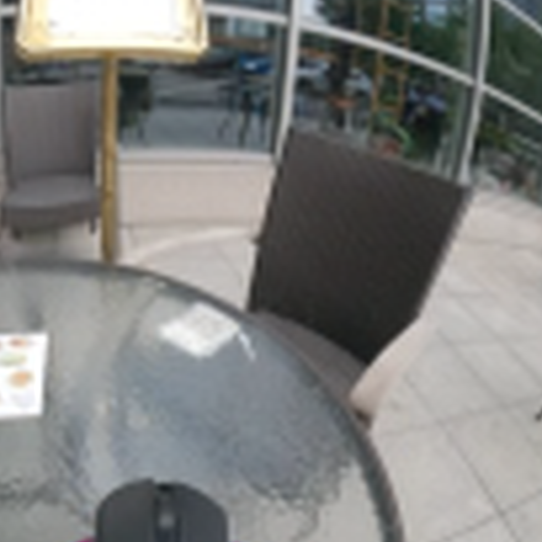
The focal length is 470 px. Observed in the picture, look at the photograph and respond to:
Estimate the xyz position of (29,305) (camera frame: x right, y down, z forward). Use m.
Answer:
(-0.347, 0.041, 0.610)

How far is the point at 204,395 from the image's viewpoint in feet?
1.691

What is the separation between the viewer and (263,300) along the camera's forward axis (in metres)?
1.322

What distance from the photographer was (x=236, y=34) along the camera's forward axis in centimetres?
279.9

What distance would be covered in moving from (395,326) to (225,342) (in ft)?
2.090

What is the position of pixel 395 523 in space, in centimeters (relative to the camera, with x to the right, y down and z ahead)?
(13.6, 23.4, 39.8)

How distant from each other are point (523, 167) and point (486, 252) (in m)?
1.203

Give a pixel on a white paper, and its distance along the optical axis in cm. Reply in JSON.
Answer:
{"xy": [188, 332], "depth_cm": 62.1}

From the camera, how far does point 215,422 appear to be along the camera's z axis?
48.0 centimetres

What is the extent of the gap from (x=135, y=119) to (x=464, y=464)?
2655 mm

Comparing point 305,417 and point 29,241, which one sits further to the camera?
point 29,241

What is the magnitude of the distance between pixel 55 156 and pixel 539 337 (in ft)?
10.050

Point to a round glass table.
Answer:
(92, 374)

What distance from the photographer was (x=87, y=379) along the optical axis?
1.637 feet

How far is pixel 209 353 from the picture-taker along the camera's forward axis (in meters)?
0.587

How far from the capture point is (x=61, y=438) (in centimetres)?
41.3

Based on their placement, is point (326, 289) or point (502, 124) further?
point (502, 124)

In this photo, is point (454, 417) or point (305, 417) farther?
point (454, 417)

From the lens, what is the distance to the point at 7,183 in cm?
216.0
